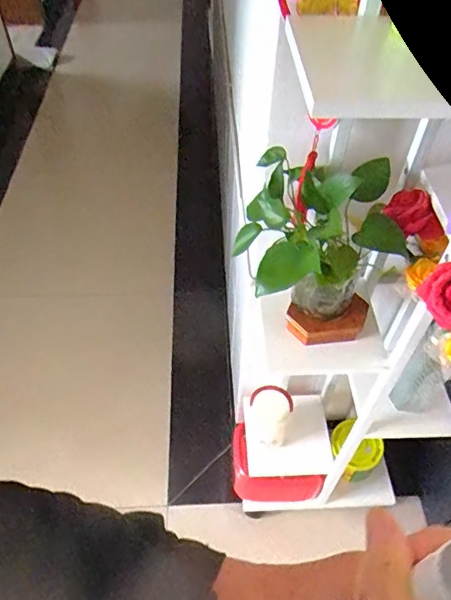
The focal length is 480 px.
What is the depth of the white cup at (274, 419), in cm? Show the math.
Edges: (271, 385), (271, 445)
True size ~ 13.9 cm
Apparent size = 445 - 385 = 60 px
Distance from the camera = focal length * true size / apparent size = 480 * 13.9 / 60 = 111.2 cm
